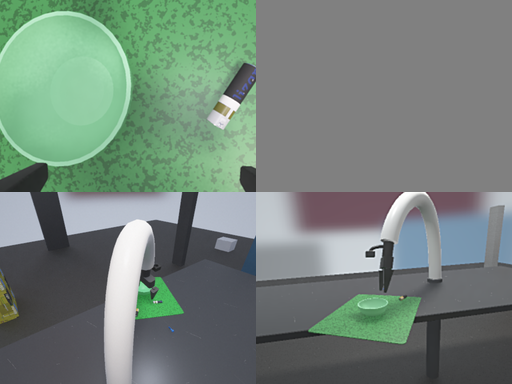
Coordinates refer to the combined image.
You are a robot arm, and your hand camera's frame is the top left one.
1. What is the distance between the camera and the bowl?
I'd say 216 mm.
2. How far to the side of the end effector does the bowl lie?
Something like 73 mm left.
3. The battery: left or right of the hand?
That's right.
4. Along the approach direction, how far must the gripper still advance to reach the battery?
About 43 mm, forward only.
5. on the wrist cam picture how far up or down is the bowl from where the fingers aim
Offset is 35 mm up.
